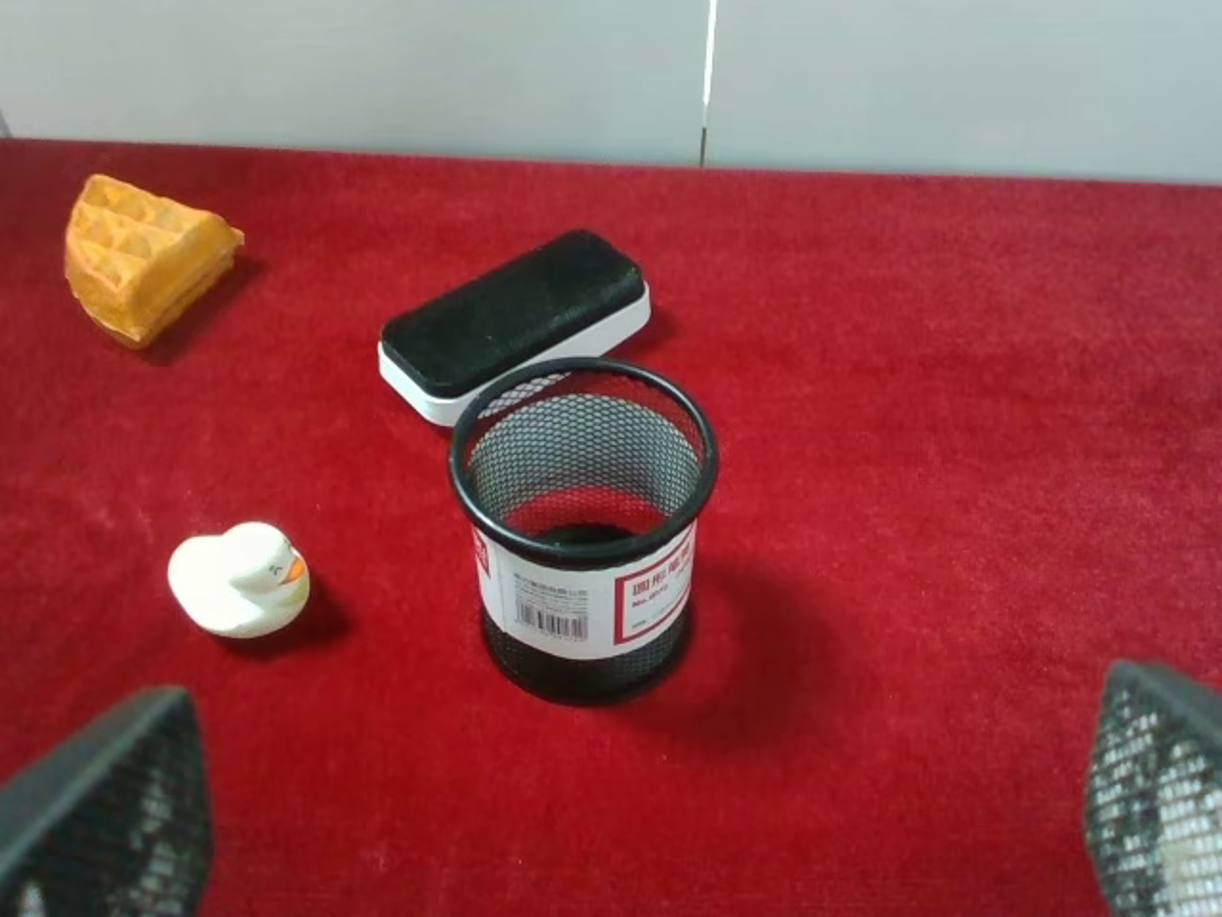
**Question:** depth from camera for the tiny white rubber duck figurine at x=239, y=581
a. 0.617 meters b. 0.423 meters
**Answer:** b.

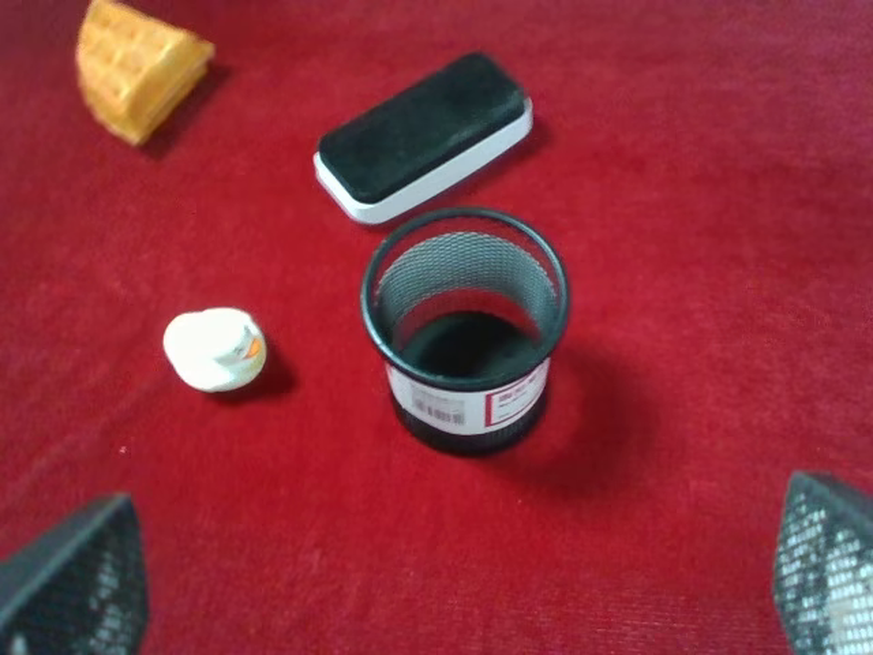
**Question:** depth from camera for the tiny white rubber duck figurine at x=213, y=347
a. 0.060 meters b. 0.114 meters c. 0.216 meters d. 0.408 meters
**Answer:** d.

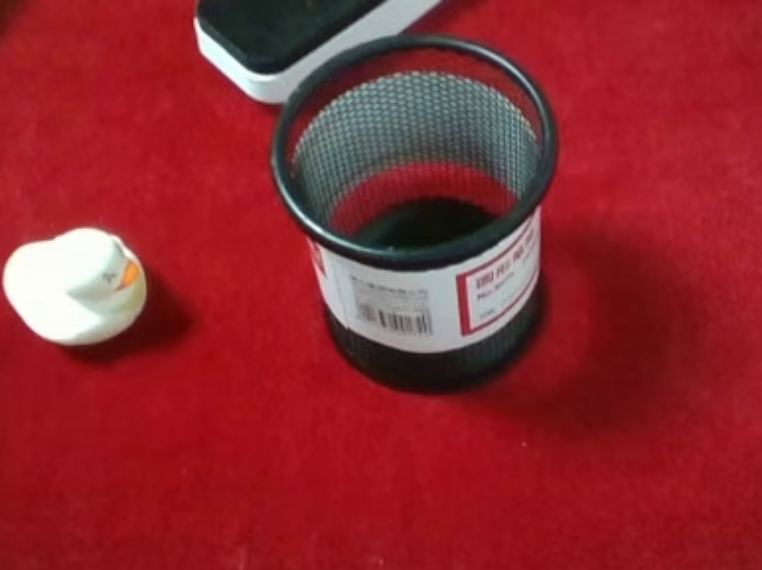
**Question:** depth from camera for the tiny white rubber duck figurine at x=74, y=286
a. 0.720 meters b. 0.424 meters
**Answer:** b.

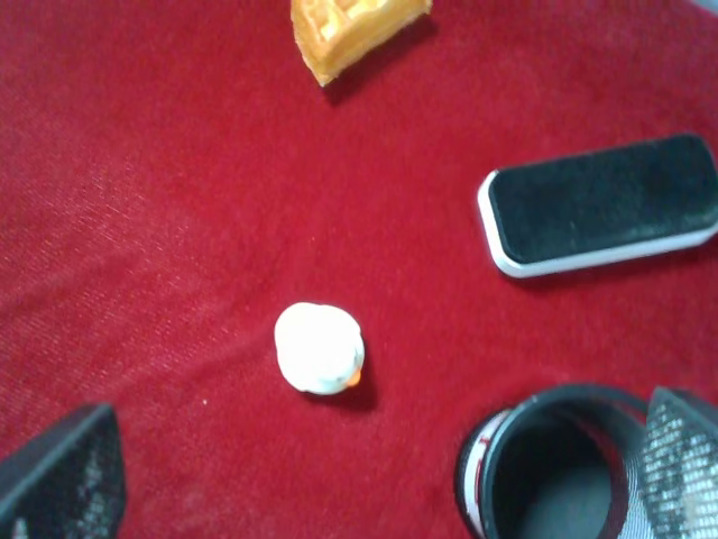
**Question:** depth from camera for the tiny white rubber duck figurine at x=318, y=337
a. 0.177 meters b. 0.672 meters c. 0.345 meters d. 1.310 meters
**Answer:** c.

